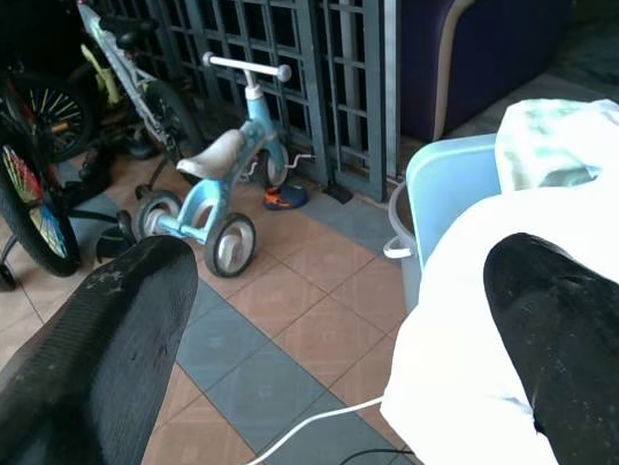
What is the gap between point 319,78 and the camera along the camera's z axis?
4.169 ft

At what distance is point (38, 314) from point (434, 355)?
122.9 centimetres

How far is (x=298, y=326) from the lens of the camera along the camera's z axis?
108.2 cm

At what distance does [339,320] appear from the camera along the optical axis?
1.08 metres

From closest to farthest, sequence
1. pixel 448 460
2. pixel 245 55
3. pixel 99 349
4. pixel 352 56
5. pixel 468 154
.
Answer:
pixel 99 349 → pixel 448 460 → pixel 468 154 → pixel 352 56 → pixel 245 55

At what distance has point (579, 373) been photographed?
6.9cm

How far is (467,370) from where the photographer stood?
0.25 m

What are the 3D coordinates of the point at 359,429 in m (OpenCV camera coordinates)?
(0.096, 0.379, 0.885)

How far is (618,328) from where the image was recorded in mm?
63

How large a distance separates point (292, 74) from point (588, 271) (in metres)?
1.39

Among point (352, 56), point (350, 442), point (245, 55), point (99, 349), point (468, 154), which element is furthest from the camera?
point (245, 55)

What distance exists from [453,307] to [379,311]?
81.2 centimetres

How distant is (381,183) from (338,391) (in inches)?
24.01

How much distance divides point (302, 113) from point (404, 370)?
124.7cm

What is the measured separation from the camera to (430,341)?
292 mm

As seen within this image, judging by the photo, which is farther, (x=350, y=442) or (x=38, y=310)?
(x=38, y=310)

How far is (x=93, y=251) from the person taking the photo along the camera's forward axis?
53.74 inches

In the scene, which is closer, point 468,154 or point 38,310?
point 468,154

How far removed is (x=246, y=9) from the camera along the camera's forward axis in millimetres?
1364

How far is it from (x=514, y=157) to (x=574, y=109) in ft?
0.19

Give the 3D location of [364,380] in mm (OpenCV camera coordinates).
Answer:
(114, 307, 960)

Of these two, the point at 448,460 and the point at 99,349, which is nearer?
the point at 99,349

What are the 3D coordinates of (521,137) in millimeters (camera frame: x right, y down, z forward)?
(177, -79, 383)
